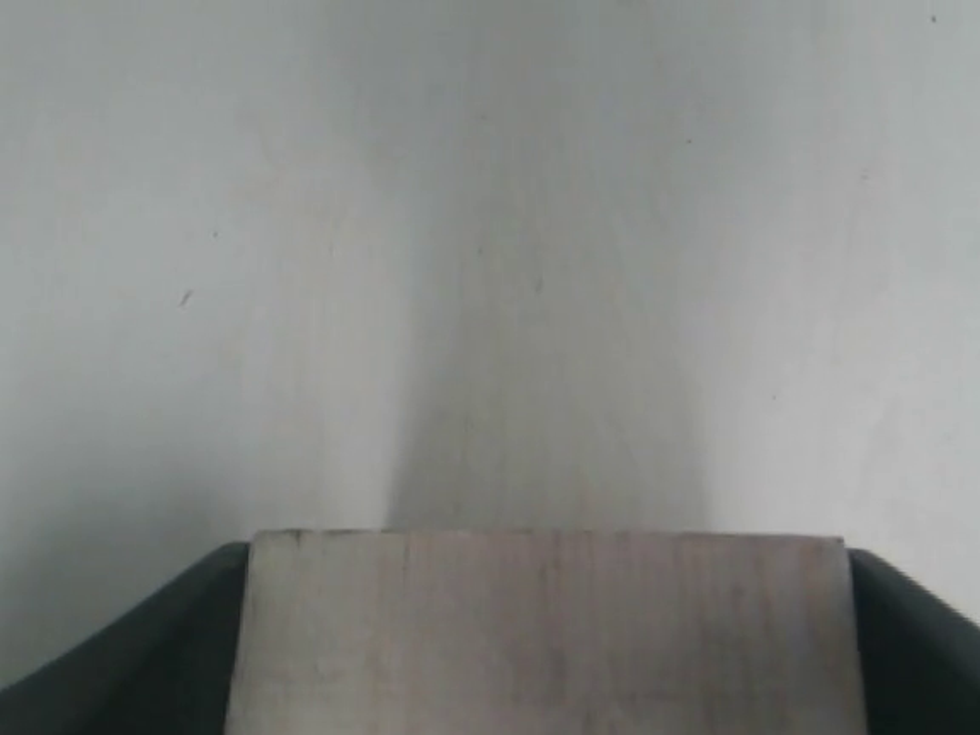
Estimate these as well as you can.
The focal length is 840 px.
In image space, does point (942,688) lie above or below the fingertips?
Point (942,688) appears below the fingertips in the 2D image.

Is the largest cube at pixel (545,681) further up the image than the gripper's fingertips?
No.

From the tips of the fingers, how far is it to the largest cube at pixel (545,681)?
The largest cube at pixel (545,681) is 0.024 meters away.

